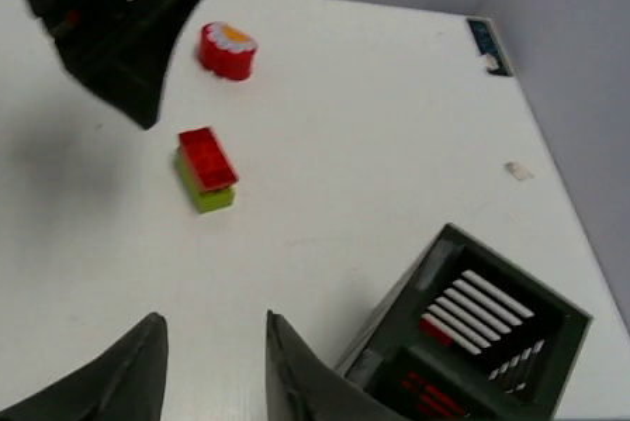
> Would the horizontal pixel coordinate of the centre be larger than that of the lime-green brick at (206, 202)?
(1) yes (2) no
1
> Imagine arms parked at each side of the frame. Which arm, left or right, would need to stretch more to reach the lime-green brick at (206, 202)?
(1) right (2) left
1
